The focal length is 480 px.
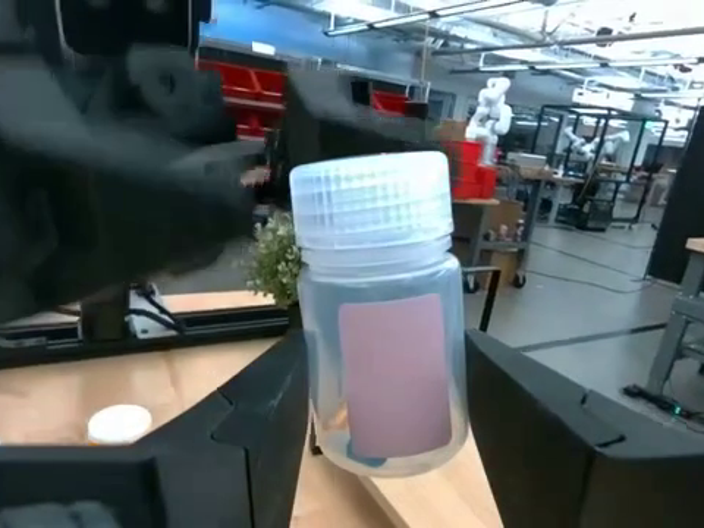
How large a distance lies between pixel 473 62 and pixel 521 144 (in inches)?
40.92

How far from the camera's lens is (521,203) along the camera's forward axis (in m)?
3.61

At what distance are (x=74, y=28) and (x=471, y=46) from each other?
5658 millimetres

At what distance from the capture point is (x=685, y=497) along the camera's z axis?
46 mm

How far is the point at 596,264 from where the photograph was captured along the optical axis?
4.44 metres

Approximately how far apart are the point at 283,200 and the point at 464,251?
11.248ft

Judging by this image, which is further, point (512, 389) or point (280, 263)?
point (280, 263)

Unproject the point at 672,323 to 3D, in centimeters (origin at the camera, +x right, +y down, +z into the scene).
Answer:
(156.1, 29.0, 234.0)

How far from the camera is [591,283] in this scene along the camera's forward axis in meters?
4.12

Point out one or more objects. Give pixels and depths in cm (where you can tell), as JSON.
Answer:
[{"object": "cap", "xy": [370, 198], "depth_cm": 8.7}, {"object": "clear bottle", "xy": [377, 317]}]

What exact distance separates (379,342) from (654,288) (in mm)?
5011

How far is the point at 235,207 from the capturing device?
0.08m

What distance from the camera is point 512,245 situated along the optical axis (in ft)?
11.62

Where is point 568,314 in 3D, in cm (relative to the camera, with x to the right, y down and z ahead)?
(151.9, 35.7, 336.9)

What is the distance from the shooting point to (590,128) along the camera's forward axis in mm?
5067

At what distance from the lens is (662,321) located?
137.33 inches

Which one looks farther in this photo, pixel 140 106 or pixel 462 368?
pixel 140 106

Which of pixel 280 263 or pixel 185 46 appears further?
pixel 280 263
